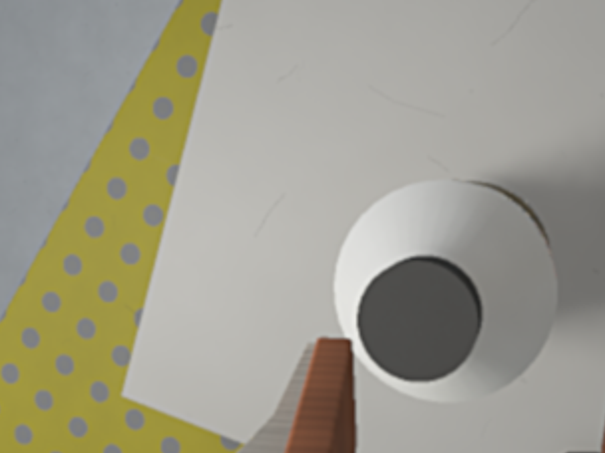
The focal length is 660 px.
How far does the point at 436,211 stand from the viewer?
18.6cm

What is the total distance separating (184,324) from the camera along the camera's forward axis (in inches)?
13.71

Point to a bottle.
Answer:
(438, 299)

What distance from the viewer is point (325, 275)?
0.321 metres

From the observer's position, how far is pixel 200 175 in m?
0.340

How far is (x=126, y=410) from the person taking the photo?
0.365m

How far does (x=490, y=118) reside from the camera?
11.38 inches

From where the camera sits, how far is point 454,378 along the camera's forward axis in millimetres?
183

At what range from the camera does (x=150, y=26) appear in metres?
1.254
